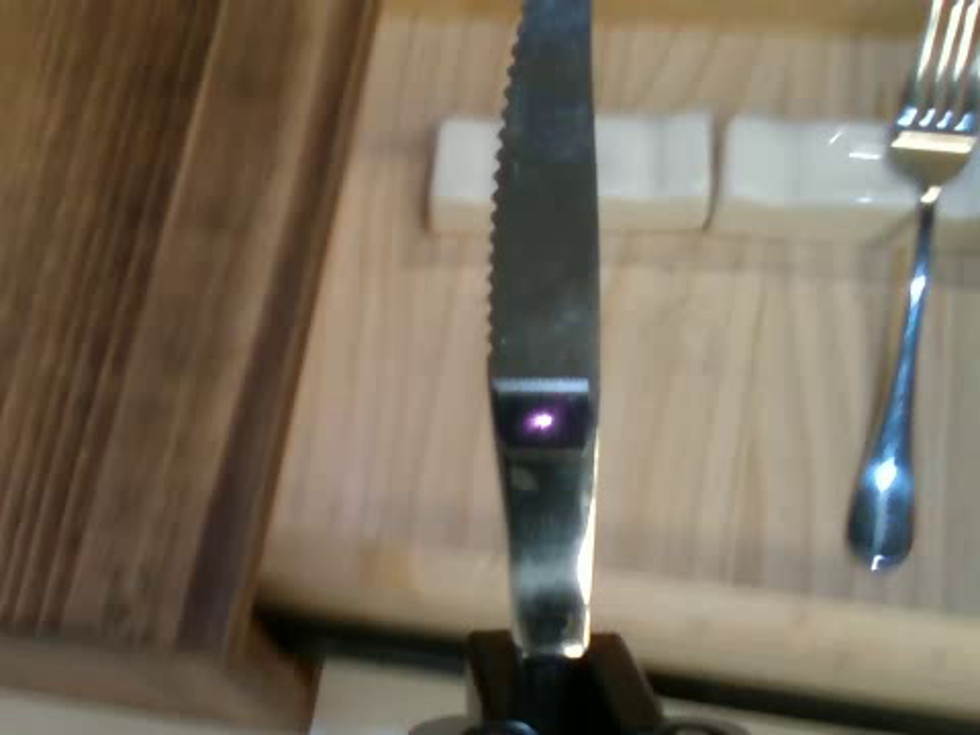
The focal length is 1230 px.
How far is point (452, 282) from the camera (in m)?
0.488
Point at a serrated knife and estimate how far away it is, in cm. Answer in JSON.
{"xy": [546, 307], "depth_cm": 14.7}
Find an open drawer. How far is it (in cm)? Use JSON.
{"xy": [695, 407], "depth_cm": 45.6}
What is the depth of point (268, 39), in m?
0.404
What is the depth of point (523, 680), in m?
0.166
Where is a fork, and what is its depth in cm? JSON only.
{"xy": [885, 480], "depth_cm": 43.4}
